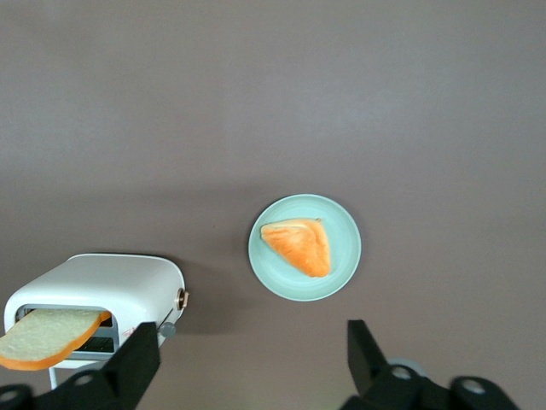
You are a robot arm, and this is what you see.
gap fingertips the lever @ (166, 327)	0.409 m
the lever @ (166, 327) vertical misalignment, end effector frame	down 0.179 m
